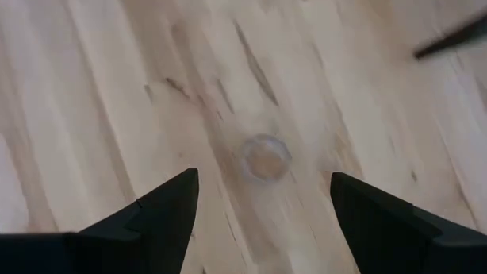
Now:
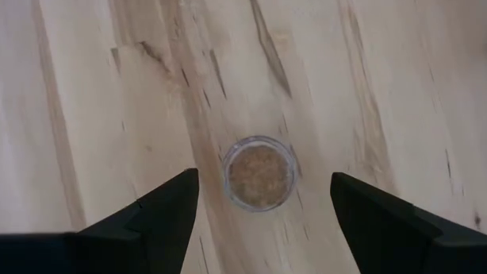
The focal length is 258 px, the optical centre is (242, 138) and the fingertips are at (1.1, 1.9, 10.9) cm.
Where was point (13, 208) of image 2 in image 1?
[81, 202]
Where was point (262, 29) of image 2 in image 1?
[251, 60]
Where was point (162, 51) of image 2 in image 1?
[182, 83]
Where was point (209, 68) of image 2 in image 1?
[218, 92]
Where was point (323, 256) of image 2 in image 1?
[314, 215]
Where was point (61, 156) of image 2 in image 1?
[116, 167]
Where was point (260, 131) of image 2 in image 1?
[260, 133]
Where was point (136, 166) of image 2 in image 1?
[172, 168]
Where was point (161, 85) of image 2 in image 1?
[184, 108]
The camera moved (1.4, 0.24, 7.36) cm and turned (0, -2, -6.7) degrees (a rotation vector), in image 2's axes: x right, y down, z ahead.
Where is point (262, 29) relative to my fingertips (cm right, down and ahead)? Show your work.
Match in image 1: (251, 60)
Lens distortion: small
Without the rotation = (251, 60) rotated by (0, 2, 6.7) degrees = (269, 62)
Parallax in y = 62 - 29 = 33 px
Pixels from centre = 62 - 138 = -76 px
Depth = (focal length * move down - pixels from centre * move ahead) / parallax = (258 * 0.24 - (-76) * 7.36) / 33 = (61.92 - (-559.36)) / 33 = 621.28 / 33 = 18.8 cm
Right of the camera = (x - centre x) * depth / focal length = (262 - 242) * 18.8 / 258 = 1.5 cm
Down from the camera = (y - centre y) * depth / focal length = (29 - 138) * 18.8 / 258 = -7.9 cm
Offset = (right, down, depth) - fingertips = (1.5, -7.9, 18.8) - (1.1, 1.9, 10.9) = (0.4, -9.8, 7.9) cm
Between the fingers? no
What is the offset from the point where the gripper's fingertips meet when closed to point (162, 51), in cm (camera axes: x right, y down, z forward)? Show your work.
Match in image 1: (182, 83)
Lens distortion: small
Without the rotation = (182, 83) rotated by (0, 2, 6.7) degrees = (198, 77)
Parallax in x = 198 - 162 = 36 px
Pixels from centre = 198 - 242 = -44 px
Depth = (focal length * move right - pixels from centre * move ahead) / parallax = (258 * 1.4 - (-44) * 7.36) / 36 = (361.2 - (-323.84)) / 36 = 685.04 / 36 = 19.0 cm
Right of the camera = (x - centre x) * depth / focal length = (162 - 242) * 19.0 / 258 = -5.9 cm
Down from the camera = (y - centre y) * depth / focal length = (51 - 138) * 19.0 / 258 = -6.4 cm
Offset = (right, down, depth) - fingertips = (-5.9, -6.4, 19.0) - (1.1, 1.9, 10.9) = (-7.0, -8.3, 8.1) cm
Between the fingers? no
